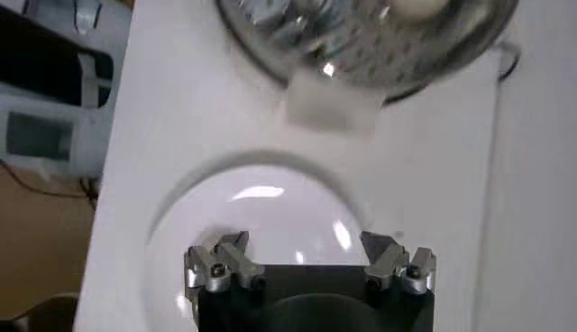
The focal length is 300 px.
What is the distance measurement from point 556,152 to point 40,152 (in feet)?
4.08

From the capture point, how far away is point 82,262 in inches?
45.19

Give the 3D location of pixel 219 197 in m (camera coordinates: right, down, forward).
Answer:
(-0.100, 0.038, 0.413)

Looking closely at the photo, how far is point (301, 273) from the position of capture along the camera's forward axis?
15.8 centimetres

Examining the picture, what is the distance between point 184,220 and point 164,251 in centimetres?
4.8

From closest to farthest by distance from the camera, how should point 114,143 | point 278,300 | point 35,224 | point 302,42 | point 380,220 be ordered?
point 278,300
point 302,42
point 114,143
point 380,220
point 35,224

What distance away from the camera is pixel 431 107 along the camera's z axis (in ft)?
1.56

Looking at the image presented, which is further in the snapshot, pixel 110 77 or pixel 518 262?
pixel 110 77

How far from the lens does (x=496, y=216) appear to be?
468 millimetres

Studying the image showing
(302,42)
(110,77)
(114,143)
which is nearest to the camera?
(302,42)

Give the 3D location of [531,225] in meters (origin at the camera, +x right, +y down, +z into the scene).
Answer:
(0.370, 0.087, 0.457)

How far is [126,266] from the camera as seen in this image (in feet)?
1.33

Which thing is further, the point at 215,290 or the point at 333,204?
the point at 333,204

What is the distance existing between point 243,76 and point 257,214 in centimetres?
20.3

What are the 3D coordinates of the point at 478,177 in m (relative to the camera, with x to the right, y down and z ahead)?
(0.297, 0.012, 0.473)

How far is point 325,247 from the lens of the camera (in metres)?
0.44

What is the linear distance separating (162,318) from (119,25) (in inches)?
35.39

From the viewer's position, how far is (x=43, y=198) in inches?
43.80

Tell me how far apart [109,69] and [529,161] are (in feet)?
3.47

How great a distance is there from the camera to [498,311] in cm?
45.1

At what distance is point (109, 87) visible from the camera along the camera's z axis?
892 mm

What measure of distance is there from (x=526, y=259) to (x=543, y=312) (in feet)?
0.27

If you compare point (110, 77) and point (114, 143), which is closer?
point (114, 143)
